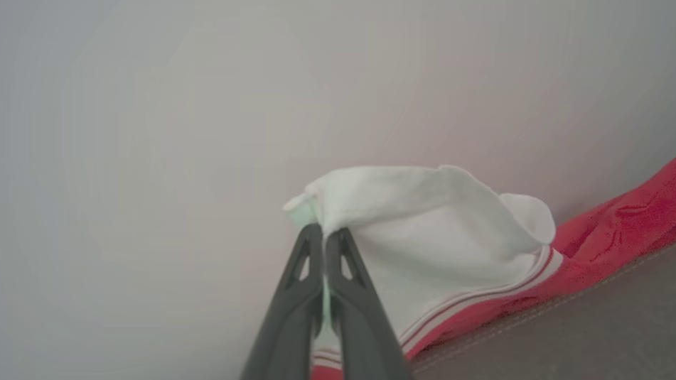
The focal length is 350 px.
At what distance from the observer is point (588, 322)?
0.727ft

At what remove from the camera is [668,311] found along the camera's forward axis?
0.681ft

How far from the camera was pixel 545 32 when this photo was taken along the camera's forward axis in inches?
9.87

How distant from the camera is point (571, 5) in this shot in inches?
9.77

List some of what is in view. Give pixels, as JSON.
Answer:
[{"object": "garment", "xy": [444, 243]}]

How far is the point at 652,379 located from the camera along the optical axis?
180 mm

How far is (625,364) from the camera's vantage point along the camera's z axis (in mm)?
191

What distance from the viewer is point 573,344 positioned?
0.212 m

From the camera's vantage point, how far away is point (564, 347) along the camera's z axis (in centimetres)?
21.2
